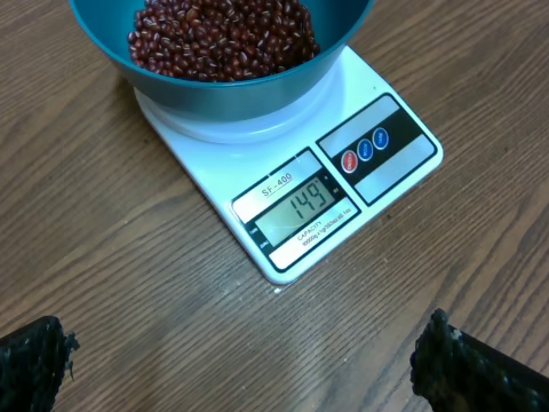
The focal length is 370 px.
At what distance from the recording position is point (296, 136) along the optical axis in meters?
0.252

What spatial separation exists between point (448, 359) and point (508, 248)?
0.207 m

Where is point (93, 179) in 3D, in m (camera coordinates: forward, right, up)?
(0.256, -0.130, 0.019)

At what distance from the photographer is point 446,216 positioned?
0.864 feet

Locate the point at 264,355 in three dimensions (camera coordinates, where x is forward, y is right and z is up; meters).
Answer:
(0.226, -0.006, -0.091)

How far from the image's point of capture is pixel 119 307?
0.751ft

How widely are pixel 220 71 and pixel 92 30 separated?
7.5 cm

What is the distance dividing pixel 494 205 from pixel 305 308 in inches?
5.99

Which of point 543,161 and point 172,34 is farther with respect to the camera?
point 543,161

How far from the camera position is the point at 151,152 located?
0.266m

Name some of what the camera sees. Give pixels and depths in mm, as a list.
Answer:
- scale (392,157): 257 mm
- beans (223,32): 230 mm
- bowl (223,102): 187 mm

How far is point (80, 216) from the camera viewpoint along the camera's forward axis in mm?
247

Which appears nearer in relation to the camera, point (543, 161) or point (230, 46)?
point (230, 46)

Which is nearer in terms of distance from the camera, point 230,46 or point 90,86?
point 230,46

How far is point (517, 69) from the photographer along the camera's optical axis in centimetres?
31.0

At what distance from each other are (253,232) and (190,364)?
88 millimetres

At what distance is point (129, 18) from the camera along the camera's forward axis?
23.8cm

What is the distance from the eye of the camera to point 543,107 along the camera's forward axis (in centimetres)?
29.9
